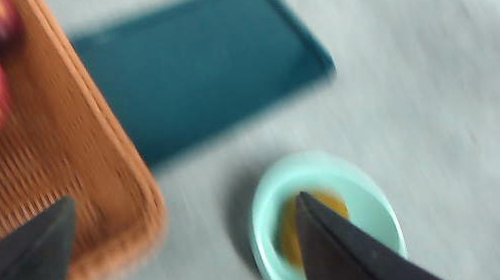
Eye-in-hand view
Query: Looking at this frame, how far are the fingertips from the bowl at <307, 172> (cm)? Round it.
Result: Right now, the bowl at <307, 172> is 28 centimetres from the gripper tips.
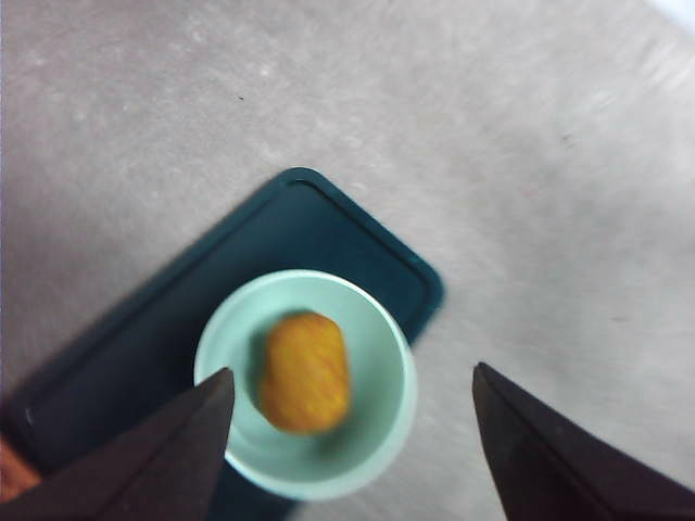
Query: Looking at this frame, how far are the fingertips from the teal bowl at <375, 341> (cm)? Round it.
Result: Right now, the teal bowl at <375, 341> is 19 centimetres from the gripper tips.
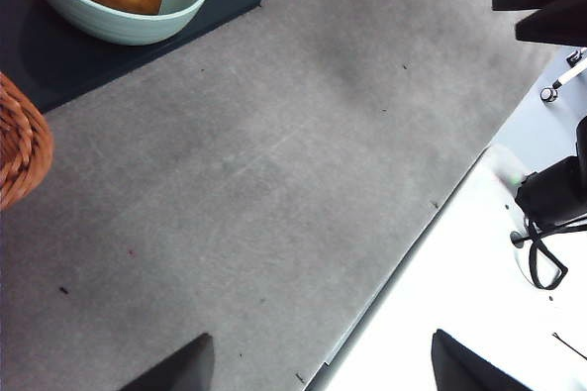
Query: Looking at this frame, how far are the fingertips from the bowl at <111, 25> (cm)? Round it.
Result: Right now, the bowl at <111, 25> is 27 centimetres from the gripper tips.
